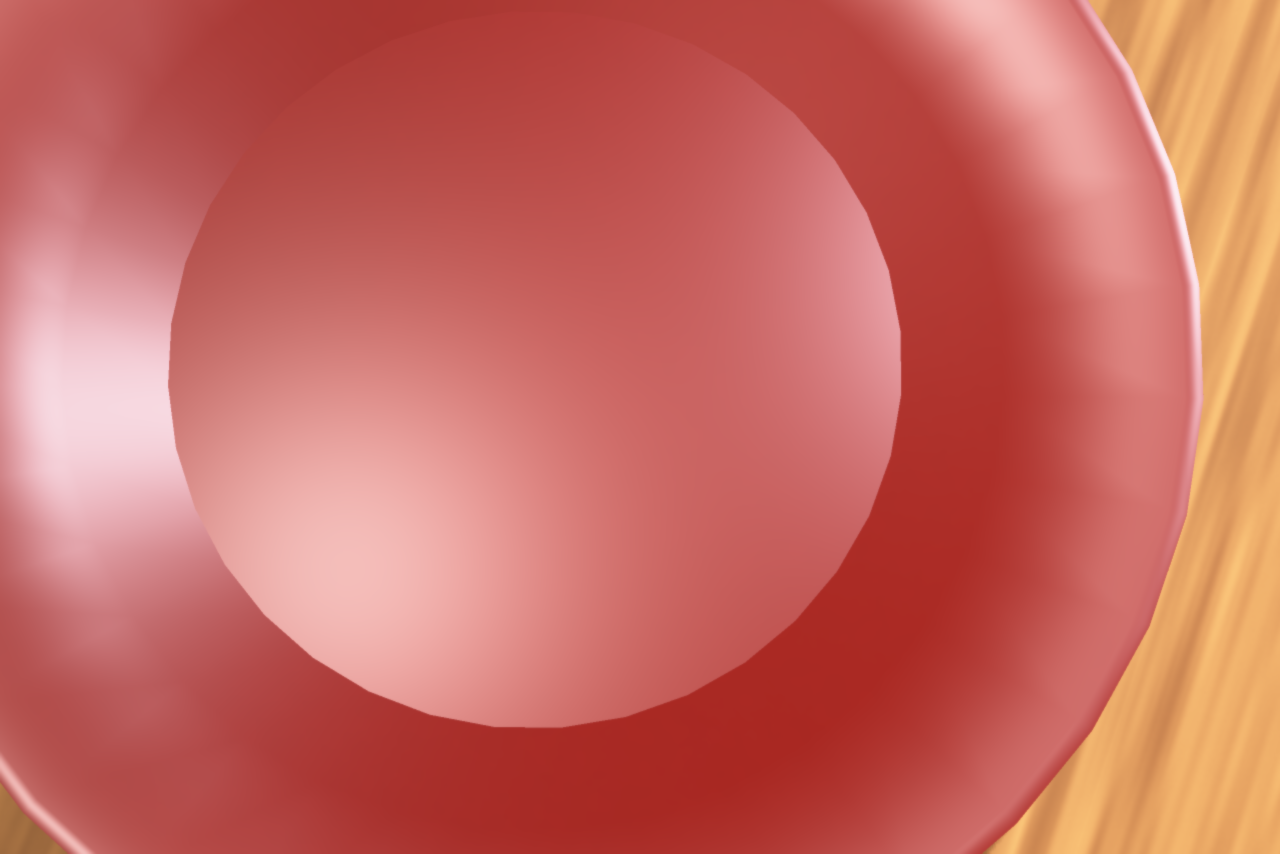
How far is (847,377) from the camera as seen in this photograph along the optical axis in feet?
1.216

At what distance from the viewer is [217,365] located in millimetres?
371

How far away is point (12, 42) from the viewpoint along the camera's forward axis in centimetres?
36.4

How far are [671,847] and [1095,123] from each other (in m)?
0.139

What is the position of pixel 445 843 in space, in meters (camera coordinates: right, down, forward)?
(-0.031, 0.067, 0.349)

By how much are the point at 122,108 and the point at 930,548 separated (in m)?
0.157

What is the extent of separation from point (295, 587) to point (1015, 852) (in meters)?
0.128

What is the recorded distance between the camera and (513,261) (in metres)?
0.374

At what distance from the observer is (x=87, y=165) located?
36.9cm

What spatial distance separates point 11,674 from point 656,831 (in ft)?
0.350

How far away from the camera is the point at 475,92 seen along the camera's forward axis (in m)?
0.380

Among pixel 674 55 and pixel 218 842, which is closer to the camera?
pixel 218 842

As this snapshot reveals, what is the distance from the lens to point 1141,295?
35.7 cm

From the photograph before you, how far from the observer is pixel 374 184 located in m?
0.377

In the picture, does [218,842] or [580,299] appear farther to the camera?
[580,299]

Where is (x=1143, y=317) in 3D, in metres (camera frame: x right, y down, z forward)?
(0.083, -0.018, 0.356)

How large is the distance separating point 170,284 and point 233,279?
0.43 inches

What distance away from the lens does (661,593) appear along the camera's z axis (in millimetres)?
364

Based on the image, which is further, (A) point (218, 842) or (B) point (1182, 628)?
(B) point (1182, 628)

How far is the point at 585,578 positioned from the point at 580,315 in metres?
0.046

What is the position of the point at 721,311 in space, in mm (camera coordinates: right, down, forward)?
(14, -20, 373)
